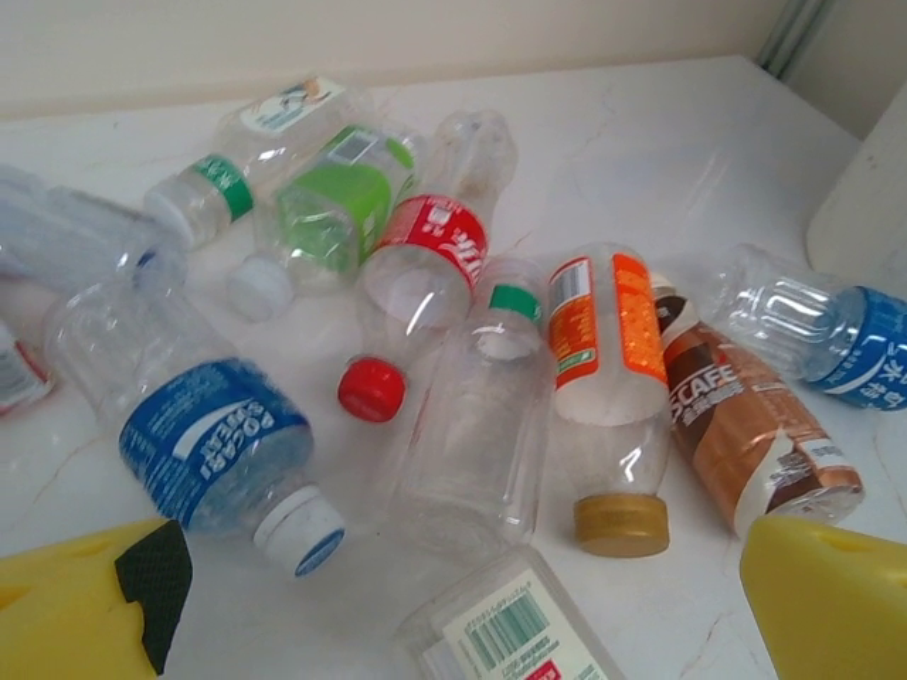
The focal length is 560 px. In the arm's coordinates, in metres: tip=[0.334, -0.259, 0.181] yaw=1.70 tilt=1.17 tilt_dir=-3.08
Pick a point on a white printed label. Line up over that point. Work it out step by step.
White printed label: at (515, 636)
Going straight down, the gripper lands at: (411, 671)
Offset right in the picture ≈ 0.031 m
Offset up in the picture ≈ 0.008 m
Picture right, in the arm's axes = (cos(yaw), sin(yaw)) = (cos(1.70), sin(1.70)) = (-0.129, 0.992)
Picture up, in the arm's axes = (-sin(yaw), cos(yaw)) = (-0.992, -0.129)
Move = offset right * picture right + offset up * picture up = 0.031 * (-0.129, 0.992) + 0.008 * (-0.992, -0.129) = (-0.012, 0.030) m
Target = tip + move = (0.334, -0.259) + (-0.012, 0.030) = (0.322, -0.229) m
Length of the move = sqrt((-0.012)^2 + 0.030^2) = 0.032 m
Lined up before moving (within 0.02 m)? 0.032 >= 0.02, so no
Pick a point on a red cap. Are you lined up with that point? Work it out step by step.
Red cap: at (373, 383)
Going straight down, the gripper lands at: (411, 671)
Offset right in the picture ≈ -0.022 m
Offset up in the picture ≈ 0.117 m
Picture right, in the arm's axes = (cos(yaw), sin(yaw)) = (cos(1.70), sin(1.70)) = (-0.129, 0.992)
Picture up, in the arm's axes = (-sin(yaw), cos(yaw)) = (-0.992, -0.129)
Move = offset right * picture right + offset up * picture up = -0.022 * (-0.129, 0.992) + 0.117 * (-0.992, -0.129) = (-0.113, -0.037) m
Target = tip + move = (0.334, -0.259) + (-0.113, -0.037) = (0.221, -0.296) m
Length of the move = sqrt((-0.113)^2 + (-0.037)^2) = 0.119 m
Lined up (within 0.02 m)? 0.119 >= 0.02, so no
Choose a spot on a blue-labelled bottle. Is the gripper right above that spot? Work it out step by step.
Blue-labelled bottle: at (216, 442)
Going straight down, the gripper lands at: (411, 671)
Offset right in the picture ≈ -0.078 m
Offset up in the picture ≈ 0.074 m
Picture right, in the arm's axes = (cos(yaw), sin(yaw)) = (cos(1.70), sin(1.70)) = (-0.129, 0.992)
Picture up, in the arm's axes = (-sin(yaw), cos(yaw)) = (-0.992, -0.129)
Move = offset right * picture right + offset up * picture up = -0.078 * (-0.129, 0.992) + 0.074 * (-0.992, -0.129) = (-0.063, -0.087) m
Target = tip + move = (0.334, -0.259) + (-0.063, -0.087) = (0.271, -0.346) m
Length of the move = sqrt((-0.063)^2 + (-0.087)^2) = 0.107 m
Lined up (within 0.02 m)? 0.107 >= 0.02, so no
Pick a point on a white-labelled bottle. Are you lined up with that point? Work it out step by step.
White-labelled bottle: at (262, 142)
Going straight down, the gripper lands at: (411, 671)
Offset right in the picture ≈ -0.105 m
Offset up in the picture ≈ 0.278 m
Picture right, in the arm's axes = (cos(yaw), sin(yaw)) = (cos(1.70), sin(1.70)) = (-0.129, 0.992)
Picture up, in the arm's axes = (-sin(yaw), cos(yaw)) = (-0.992, -0.129)
Move = offset right * picture right + offset up * picture up = -0.105 * (-0.129, 0.992) + 0.278 * (-0.992, -0.129) = (-0.262, -0.140) m
Target = tip + move = (0.334, -0.259) + (-0.262, -0.140) = (0.072, -0.399) m
Length of the move = sqrt((-0.262)^2 + (-0.140)^2) = 0.297 m
Lined up (within 0.02 m)? 0.297 >= 0.02, so no
